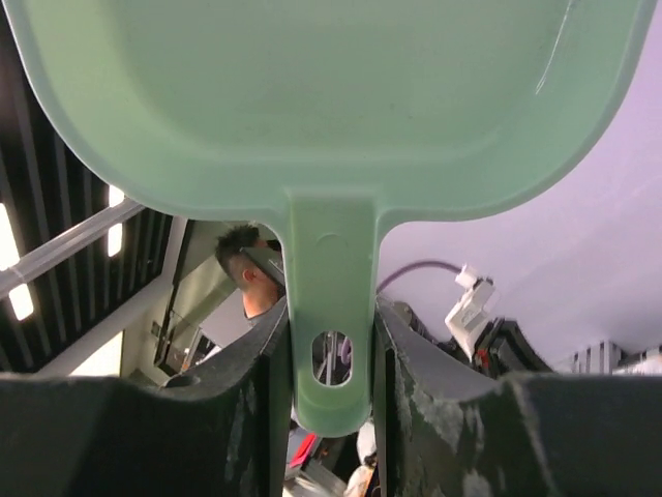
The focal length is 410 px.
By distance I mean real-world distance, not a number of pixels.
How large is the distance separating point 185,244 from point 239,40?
389.8 cm

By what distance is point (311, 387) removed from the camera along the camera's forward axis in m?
0.11

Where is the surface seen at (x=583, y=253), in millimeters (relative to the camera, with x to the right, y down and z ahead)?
(422, 0, 681)

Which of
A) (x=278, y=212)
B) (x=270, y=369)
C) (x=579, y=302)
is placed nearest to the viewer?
(x=270, y=369)

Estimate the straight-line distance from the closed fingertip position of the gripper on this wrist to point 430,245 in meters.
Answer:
0.71

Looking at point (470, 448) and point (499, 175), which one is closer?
point (470, 448)

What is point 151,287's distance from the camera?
152.70 inches

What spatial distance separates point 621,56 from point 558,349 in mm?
873

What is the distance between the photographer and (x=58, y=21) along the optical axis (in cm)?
9.3

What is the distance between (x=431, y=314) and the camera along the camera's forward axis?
95.3 cm

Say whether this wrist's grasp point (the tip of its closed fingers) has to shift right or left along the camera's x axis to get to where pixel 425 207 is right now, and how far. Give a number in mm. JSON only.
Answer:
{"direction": "right", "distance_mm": 26}

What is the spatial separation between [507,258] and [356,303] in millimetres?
718

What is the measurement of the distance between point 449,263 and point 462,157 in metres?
0.74

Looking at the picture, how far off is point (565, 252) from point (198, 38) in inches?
28.83

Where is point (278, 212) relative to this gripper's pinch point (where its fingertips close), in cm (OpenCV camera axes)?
(-1.3, -3.0, -4.2)

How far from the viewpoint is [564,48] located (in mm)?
108

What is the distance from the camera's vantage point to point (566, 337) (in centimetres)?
80.1

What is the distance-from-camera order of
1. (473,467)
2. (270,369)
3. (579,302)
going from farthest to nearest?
1. (579,302)
2. (270,369)
3. (473,467)

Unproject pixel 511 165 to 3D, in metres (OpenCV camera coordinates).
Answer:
(0.048, -0.024, 0.109)

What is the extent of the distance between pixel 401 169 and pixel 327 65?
1.42 inches

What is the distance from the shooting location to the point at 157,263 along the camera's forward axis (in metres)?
3.90

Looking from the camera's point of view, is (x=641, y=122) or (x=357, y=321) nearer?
(x=357, y=321)

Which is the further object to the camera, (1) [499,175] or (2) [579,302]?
(2) [579,302]

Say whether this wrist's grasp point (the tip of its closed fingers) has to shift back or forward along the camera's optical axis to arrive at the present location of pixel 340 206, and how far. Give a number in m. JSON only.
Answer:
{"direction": "back", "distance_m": 0.041}

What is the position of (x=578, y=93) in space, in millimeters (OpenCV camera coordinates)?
(61, -40, 101)

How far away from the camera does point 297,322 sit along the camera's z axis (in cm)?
11.2

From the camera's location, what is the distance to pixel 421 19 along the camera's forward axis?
11.2 centimetres
